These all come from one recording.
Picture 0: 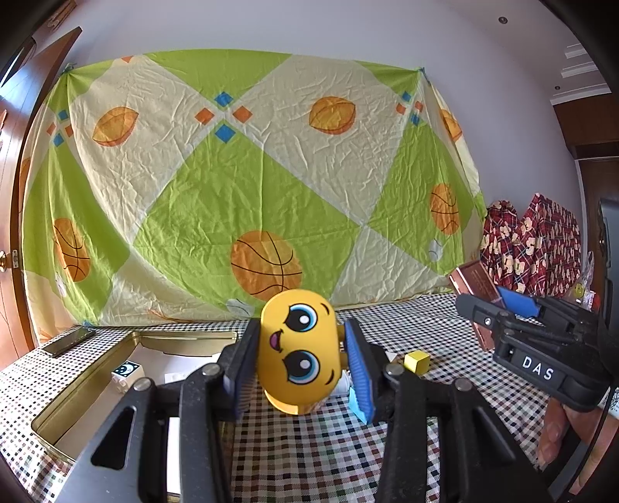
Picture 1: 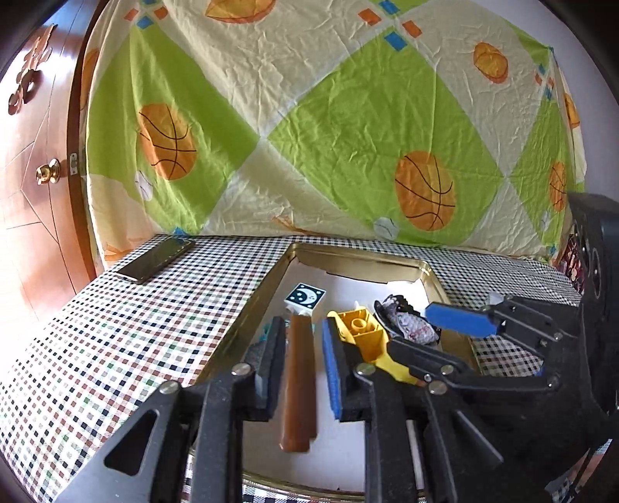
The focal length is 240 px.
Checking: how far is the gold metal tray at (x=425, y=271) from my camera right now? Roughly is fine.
29 centimetres
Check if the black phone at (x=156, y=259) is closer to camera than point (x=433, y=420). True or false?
false
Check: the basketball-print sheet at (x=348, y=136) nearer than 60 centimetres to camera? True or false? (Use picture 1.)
true
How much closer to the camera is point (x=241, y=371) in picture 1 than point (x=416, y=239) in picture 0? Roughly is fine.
52 centimetres
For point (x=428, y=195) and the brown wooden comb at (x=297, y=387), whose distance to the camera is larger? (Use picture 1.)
point (x=428, y=195)
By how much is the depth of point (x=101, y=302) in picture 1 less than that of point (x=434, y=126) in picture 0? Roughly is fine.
36 centimetres
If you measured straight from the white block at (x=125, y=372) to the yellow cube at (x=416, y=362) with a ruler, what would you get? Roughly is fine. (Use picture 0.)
38 centimetres
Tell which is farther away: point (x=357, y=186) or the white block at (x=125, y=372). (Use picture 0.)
point (x=357, y=186)
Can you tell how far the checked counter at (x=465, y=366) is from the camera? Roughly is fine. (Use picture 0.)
26 centimetres
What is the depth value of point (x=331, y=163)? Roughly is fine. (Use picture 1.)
39 centimetres
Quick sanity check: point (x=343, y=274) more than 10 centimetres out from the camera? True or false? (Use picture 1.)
true
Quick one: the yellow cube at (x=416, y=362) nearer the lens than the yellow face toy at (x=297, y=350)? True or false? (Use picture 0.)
false
